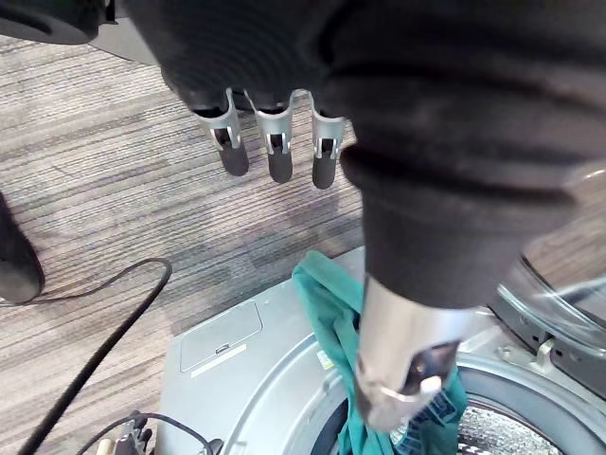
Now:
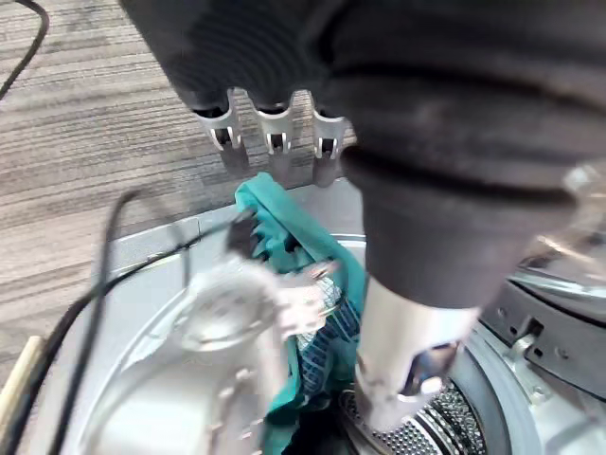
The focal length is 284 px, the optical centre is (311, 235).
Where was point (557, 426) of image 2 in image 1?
out of view
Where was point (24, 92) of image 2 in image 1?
[99, 216]
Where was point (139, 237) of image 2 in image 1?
[202, 329]
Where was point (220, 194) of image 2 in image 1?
[269, 273]
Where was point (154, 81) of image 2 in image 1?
[209, 187]
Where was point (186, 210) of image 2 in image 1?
[239, 294]
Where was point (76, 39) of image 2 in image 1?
[142, 166]
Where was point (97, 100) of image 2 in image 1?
[161, 212]
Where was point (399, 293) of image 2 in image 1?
on the gripper
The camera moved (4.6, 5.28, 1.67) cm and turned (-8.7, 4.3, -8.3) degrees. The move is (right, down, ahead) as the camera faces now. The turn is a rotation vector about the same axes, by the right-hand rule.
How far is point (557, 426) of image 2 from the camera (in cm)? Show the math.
In image 1: out of view, so can't triangulate
Depth ≈ 22.0 cm
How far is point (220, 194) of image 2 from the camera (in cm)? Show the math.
In image 1: (269, 273)
Lens distortion: small
With the camera's turn undone = (269, 273) rotated by (8.7, -4.3, 8.3) degrees = (245, 222)
Parallax in y = 222 − 194 = 28 px
Pixels from centre = 222 − 235 = -13 px
Depth = (focal length × move down − pixels from centre × move ahead) ÷ parallax = (284 × 5.28 − (-13) × 1.67) ÷ 28 = (1499.52 − (-21.71)) ÷ 28 = 1521.23 ÷ 28 = 54.3 cm
